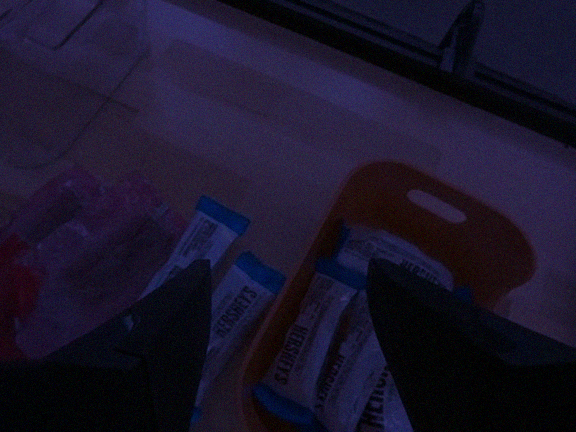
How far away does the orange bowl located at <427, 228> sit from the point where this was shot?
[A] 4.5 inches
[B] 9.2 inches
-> [B]
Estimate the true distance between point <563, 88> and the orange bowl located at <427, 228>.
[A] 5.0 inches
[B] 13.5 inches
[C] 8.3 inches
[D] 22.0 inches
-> [C]
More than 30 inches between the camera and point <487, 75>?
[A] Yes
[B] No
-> [B]
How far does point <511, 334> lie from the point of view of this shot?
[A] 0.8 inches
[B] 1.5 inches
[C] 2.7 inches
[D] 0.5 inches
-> [C]
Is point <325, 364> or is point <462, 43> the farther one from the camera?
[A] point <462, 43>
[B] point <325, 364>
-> [A]
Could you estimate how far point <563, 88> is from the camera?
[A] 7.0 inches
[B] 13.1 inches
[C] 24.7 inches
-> [B]
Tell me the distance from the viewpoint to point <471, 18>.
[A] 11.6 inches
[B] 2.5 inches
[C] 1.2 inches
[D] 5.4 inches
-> [A]
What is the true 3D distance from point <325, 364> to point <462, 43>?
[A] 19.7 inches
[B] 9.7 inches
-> [B]
